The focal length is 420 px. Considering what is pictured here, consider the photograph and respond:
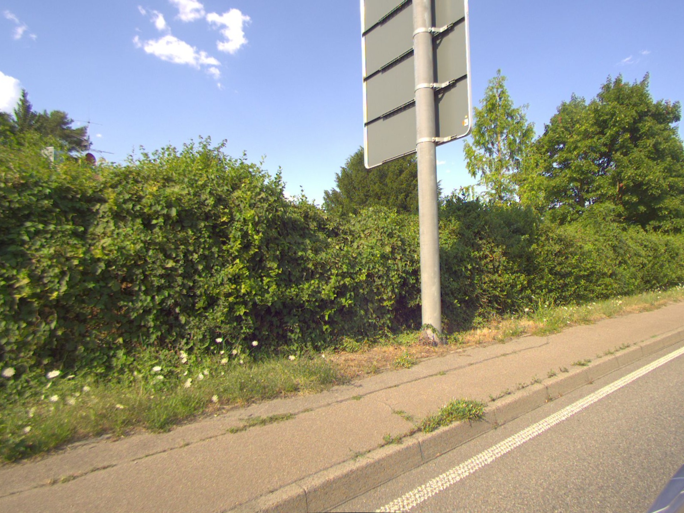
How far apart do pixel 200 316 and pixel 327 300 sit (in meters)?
1.70

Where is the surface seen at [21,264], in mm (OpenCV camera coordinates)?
(-2939, 68, 4015)

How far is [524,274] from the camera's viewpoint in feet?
27.4

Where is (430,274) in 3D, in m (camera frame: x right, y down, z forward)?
(1.35, 0.26, 6.43)

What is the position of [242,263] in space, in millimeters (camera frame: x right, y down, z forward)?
(-1169, 83, 5023)

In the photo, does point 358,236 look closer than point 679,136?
Yes

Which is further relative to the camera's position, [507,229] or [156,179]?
[507,229]

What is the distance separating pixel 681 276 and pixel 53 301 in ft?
65.2

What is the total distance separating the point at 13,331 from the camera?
382 centimetres

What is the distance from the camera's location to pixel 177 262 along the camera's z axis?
4795 millimetres

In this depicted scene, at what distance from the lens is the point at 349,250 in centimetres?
647

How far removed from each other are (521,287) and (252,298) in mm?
6399

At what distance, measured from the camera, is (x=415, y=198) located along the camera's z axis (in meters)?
17.6

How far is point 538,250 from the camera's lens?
9.29 meters

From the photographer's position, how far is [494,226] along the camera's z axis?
8523 millimetres

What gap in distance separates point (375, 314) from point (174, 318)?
313 cm

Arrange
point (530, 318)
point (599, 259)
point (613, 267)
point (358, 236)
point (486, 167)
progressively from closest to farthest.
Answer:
point (358, 236), point (530, 318), point (599, 259), point (613, 267), point (486, 167)

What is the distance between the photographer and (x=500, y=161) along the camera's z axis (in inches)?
688

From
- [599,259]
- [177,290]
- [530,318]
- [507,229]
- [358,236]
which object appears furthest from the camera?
[599,259]

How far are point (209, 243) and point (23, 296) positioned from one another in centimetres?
177

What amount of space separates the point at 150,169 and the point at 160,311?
2.07m

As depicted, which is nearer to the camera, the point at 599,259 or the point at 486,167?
the point at 599,259

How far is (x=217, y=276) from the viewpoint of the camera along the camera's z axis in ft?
16.0
